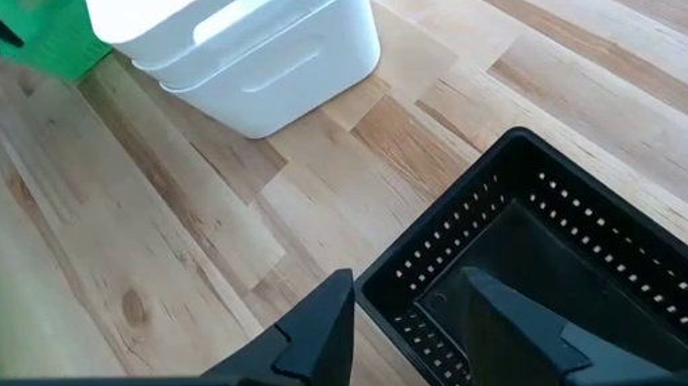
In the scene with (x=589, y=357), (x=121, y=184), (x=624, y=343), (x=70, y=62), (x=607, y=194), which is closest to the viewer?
(x=589, y=357)

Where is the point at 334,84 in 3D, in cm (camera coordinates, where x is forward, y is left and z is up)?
(30.9, 0.6, 7.6)

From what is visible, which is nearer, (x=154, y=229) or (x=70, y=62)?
(x=154, y=229)

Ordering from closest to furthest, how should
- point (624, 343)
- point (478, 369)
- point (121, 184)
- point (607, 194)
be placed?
point (478, 369)
point (607, 194)
point (624, 343)
point (121, 184)

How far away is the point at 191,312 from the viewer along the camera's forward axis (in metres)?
0.301

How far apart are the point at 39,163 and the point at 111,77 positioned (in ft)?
0.324

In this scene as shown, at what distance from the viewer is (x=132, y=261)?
0.332m

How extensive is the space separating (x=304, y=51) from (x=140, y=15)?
91mm

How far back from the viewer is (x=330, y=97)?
32.1 cm

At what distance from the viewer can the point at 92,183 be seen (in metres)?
0.372

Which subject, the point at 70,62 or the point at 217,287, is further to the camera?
the point at 70,62

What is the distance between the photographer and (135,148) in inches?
14.60

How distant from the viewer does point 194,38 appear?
230 millimetres

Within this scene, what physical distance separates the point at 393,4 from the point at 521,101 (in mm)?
128

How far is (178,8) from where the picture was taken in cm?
21.3

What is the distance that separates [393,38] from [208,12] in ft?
0.494

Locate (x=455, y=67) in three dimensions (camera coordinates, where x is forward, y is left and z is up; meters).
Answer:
(0.302, -0.078, 0.086)

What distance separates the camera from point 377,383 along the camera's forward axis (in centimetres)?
24.7

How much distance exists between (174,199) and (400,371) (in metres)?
0.211

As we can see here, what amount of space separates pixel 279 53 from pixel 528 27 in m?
0.169

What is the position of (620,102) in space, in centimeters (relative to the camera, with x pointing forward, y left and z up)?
(25.7, -16.8, 5.5)

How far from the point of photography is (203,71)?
0.249m

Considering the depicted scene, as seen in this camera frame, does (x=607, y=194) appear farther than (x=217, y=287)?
No
